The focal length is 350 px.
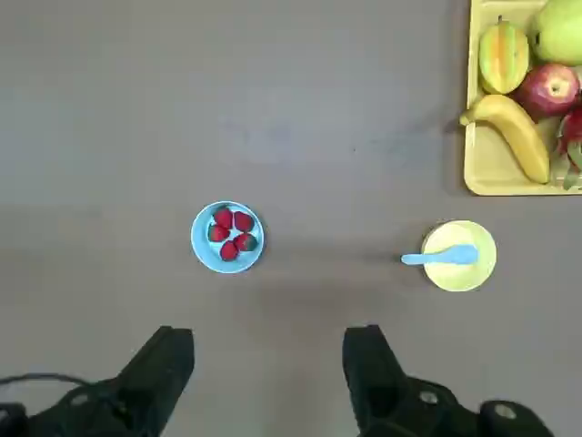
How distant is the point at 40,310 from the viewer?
25.62 inches

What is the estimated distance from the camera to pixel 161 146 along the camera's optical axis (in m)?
0.60

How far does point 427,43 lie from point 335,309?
480mm

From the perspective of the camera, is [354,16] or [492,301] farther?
[492,301]

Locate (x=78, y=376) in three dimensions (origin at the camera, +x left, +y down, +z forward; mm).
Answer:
(412, 295, 668)

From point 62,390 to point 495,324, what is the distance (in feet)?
2.71

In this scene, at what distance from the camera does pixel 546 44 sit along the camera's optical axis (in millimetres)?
510

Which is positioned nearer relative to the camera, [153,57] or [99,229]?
[153,57]

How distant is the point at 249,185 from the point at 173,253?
18.5 centimetres

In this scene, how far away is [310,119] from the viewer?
0.59m

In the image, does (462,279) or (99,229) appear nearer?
(462,279)

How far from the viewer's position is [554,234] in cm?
61.1

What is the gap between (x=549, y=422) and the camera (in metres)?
0.66

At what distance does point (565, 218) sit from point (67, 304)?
2.976ft

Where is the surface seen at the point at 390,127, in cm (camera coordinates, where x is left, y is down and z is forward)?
(-16.4, -16.1, 59.3)

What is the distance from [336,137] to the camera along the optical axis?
0.60 meters

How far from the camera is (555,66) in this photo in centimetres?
50.9

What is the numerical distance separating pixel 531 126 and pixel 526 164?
6.1 centimetres

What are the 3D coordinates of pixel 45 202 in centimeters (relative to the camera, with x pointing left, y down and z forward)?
(44.4, -3.5, 62.3)

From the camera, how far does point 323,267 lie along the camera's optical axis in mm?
627

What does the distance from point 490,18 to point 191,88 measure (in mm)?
499
